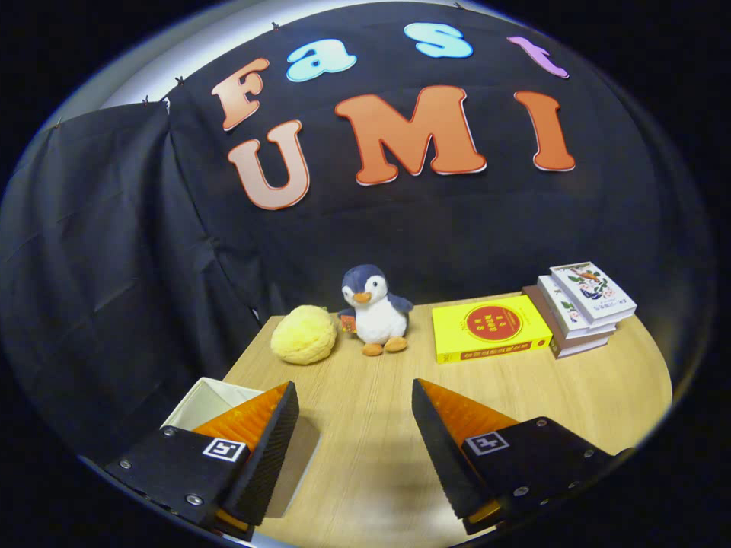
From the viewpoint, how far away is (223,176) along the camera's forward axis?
2.506ft

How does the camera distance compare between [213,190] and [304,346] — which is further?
[213,190]

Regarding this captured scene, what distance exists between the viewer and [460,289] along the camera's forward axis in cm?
75.7

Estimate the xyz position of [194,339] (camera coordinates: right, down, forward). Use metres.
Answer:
(-0.738, 0.322, 0.864)

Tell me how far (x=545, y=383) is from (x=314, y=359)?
51.9cm

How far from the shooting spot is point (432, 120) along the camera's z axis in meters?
0.531

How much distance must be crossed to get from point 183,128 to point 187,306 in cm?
91.0

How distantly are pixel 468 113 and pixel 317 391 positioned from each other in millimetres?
879

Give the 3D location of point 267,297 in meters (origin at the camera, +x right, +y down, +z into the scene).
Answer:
(-0.430, 0.115, 1.037)

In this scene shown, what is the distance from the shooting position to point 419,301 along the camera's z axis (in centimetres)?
81.5

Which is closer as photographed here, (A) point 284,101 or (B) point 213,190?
(A) point 284,101

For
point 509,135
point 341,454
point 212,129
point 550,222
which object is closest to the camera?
point 341,454

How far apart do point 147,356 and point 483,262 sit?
1.240 meters

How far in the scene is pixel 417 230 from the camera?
704mm

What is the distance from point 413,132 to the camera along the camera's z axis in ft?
1.843

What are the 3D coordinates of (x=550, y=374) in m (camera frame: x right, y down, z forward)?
(0.383, 0.225, 0.364)

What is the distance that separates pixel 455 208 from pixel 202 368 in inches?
48.74

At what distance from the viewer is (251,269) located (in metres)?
0.964

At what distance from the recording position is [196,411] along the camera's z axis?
30.4cm

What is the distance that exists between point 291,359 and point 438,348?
0.337 m

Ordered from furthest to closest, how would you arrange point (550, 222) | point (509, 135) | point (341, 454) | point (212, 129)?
point (212, 129)
point (550, 222)
point (509, 135)
point (341, 454)

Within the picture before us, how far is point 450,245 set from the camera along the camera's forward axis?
69.9 centimetres

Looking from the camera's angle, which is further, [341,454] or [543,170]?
[543,170]
